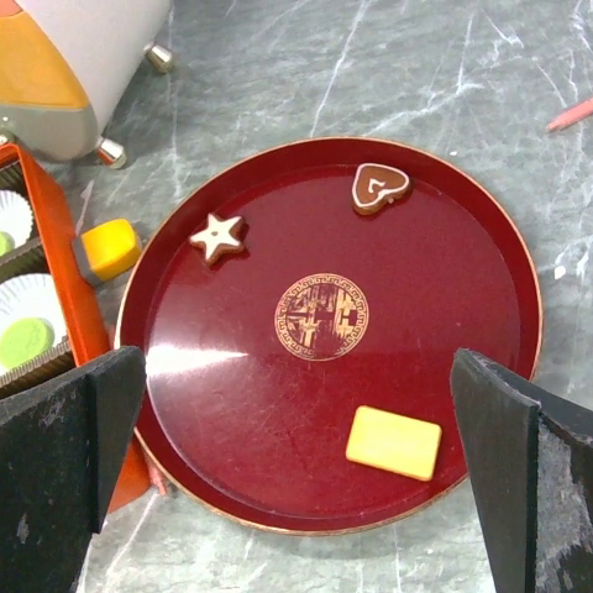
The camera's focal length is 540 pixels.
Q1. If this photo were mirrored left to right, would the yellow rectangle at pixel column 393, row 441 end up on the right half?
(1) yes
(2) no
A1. 2

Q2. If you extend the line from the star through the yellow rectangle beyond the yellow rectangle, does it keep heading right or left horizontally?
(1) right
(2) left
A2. 1

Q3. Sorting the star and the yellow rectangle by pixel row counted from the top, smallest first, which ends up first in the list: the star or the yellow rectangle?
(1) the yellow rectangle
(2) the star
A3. 2

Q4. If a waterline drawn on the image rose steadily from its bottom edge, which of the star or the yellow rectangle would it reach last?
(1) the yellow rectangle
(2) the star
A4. 2

